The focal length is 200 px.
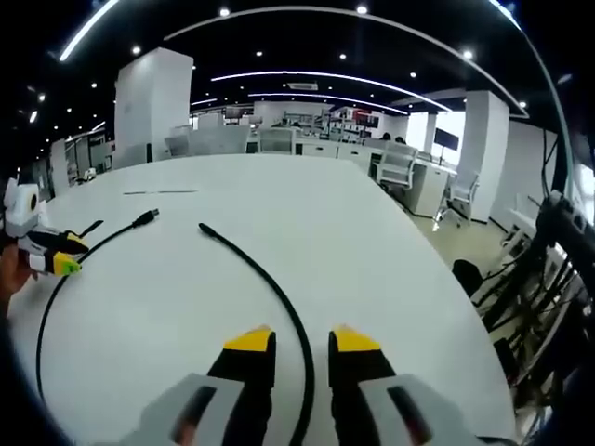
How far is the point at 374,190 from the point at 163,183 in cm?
60.7

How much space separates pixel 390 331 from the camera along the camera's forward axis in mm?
132

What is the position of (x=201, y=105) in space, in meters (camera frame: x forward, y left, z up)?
(5.160, 3.509, 4.686)

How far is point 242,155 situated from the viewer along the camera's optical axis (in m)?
0.895

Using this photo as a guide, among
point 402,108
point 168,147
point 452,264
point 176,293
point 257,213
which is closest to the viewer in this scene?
point 176,293

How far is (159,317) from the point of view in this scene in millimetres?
123

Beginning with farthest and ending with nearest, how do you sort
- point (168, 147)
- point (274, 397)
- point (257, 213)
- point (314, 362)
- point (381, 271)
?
point (168, 147) → point (257, 213) → point (381, 271) → point (314, 362) → point (274, 397)

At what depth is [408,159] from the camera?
2.018 meters

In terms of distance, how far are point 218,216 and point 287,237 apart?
12.5 centimetres

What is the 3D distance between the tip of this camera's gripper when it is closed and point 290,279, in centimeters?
6.0

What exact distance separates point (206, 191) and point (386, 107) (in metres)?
7.253

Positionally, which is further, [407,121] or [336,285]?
[407,121]

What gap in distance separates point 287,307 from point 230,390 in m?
0.097

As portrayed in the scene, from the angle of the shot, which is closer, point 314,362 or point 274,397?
point 274,397

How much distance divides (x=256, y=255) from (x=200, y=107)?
771.6cm

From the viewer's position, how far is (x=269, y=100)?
17.497ft

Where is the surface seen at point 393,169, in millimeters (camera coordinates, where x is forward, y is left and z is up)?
(2117, -1163, 828)

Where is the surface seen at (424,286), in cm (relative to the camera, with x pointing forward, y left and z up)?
(17.7, -13.6, -5.5)

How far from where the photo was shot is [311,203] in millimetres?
352

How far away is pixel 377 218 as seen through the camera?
31.8 centimetres

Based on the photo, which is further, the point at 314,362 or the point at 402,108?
the point at 402,108

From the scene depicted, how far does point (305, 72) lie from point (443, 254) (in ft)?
16.735

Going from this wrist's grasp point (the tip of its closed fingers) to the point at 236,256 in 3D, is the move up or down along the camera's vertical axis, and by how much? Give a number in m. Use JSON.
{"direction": "up", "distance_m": 0.033}

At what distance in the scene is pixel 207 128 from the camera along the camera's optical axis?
37.94 inches

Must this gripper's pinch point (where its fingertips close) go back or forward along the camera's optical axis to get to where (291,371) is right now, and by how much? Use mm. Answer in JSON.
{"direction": "back", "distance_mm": 23}

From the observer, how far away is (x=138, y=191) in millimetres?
402

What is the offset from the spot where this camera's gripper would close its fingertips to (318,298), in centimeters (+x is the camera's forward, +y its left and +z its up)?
(3.6, -0.5, 0.1)
